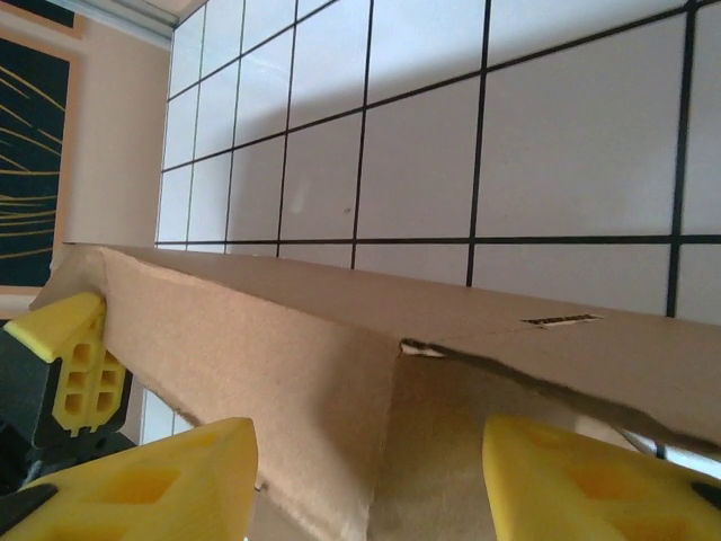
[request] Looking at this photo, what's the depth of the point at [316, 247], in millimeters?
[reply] Approximately 363 millimeters.
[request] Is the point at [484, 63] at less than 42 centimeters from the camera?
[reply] Yes.
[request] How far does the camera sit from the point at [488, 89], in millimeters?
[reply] Approximately 257 millimeters.
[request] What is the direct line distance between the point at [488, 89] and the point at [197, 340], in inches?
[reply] Approximately 8.4 inches.
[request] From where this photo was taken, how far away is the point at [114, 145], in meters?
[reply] Approximately 0.625 meters.
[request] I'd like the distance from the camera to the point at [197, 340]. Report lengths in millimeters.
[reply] Approximately 148 millimeters.
